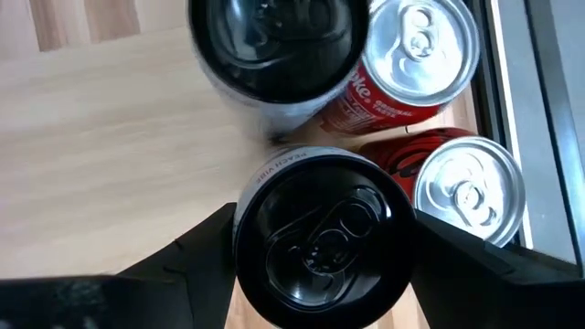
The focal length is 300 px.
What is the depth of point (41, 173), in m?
0.224
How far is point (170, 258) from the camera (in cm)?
6.5
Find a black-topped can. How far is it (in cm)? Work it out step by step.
Pixel: (324, 217)
Endpoints: (234, 237), (410, 237)
Size in the image = 410 − 234 = 176 px
True size ≈ 5.3 cm
Distance = focal length × true size ÷ size in the image = 300 × 5.3 ÷ 176 = 9.0 cm
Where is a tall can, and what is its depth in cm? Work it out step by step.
Pixel: (279, 47)
Endpoints: (201, 68), (354, 68)
Size in the image = 354 − 201 = 153 px
True size ≈ 4.7 cm
Distance = focal length × true size ÷ size in the image = 300 × 4.7 ÷ 153 = 9.2 cm
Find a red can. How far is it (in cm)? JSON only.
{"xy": [400, 153], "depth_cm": 14.3}
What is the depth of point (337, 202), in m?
0.087
